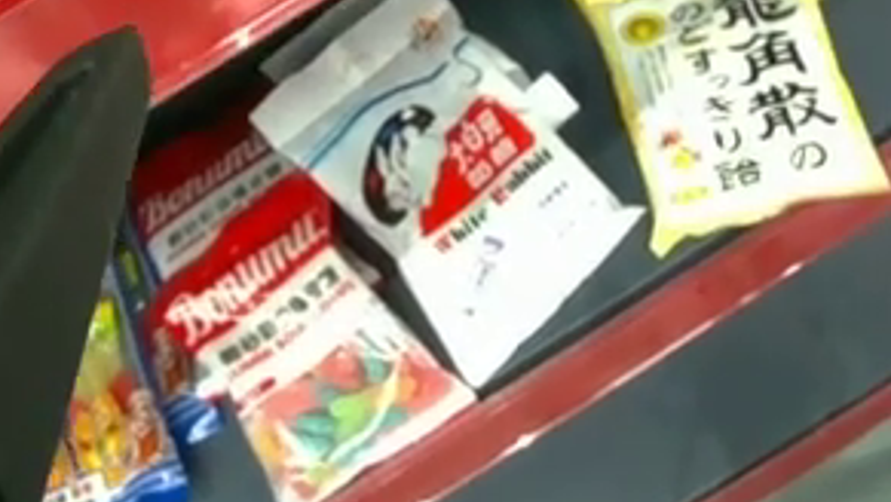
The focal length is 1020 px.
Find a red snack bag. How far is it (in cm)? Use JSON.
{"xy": [301, 350], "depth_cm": 58.1}
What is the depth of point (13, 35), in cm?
21.8
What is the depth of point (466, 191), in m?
0.59
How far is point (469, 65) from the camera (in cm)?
61.5
